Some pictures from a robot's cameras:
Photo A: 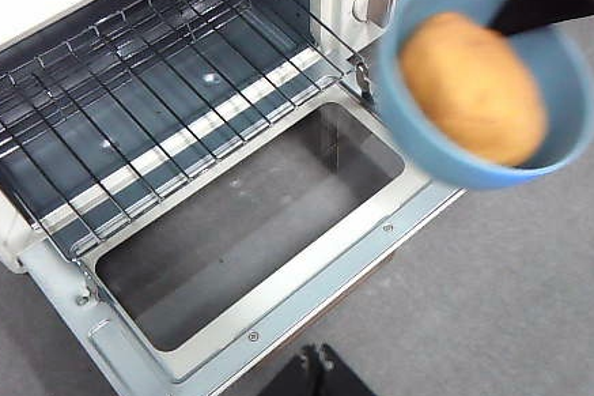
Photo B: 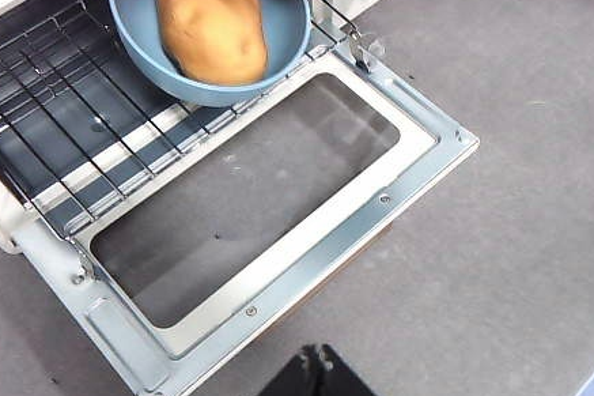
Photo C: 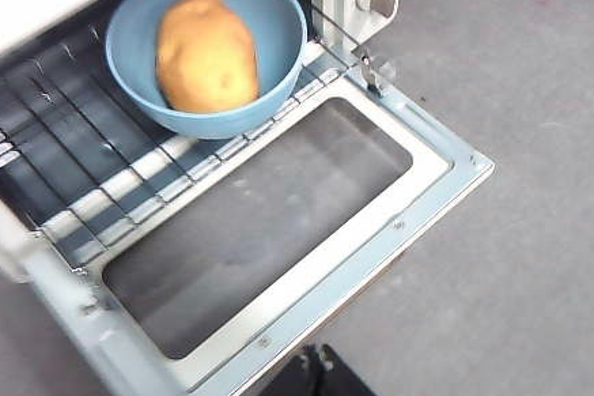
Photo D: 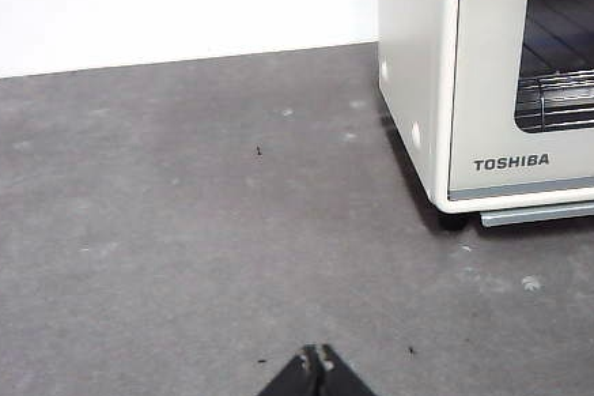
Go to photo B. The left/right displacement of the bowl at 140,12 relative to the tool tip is 11.8 centimetres to the left.
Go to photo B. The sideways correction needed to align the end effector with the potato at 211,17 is 6.6 centimetres to the left.
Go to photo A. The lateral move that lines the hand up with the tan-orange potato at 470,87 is 7.8 centimetres to the right.
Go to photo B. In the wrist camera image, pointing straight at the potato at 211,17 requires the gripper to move up.
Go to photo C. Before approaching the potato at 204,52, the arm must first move 7.2 centimetres to the left and 4.6 centimetres up.
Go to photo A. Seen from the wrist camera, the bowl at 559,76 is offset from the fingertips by 13.9 centimetres to the right.
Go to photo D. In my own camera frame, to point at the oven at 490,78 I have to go up.
